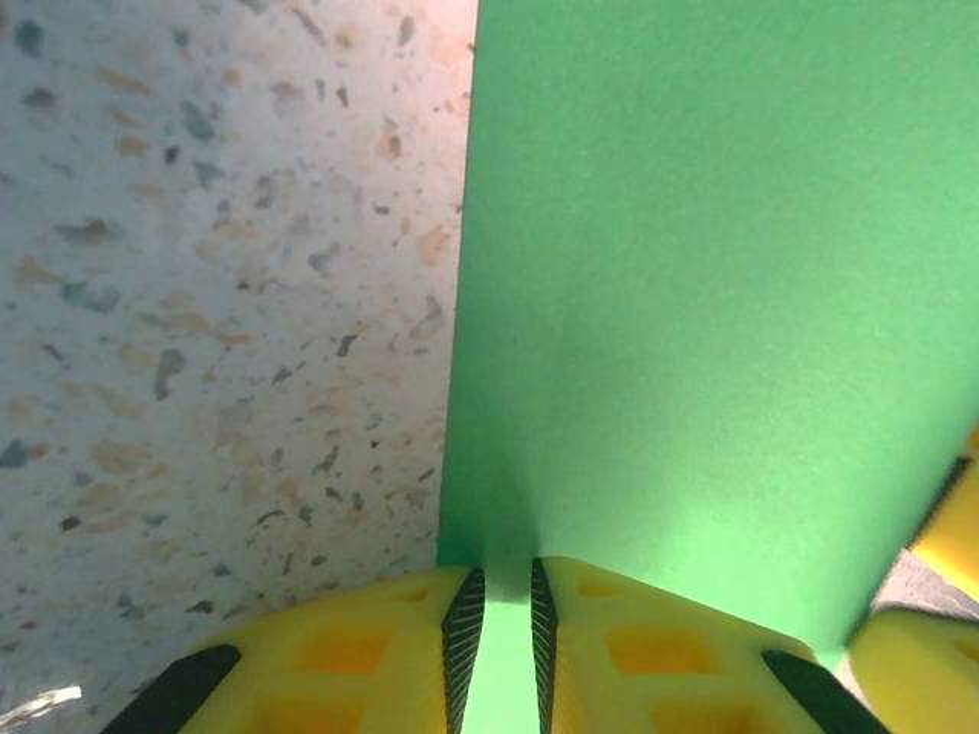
From the end effector fingertips to the green sheet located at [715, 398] it is 4.5 cm.
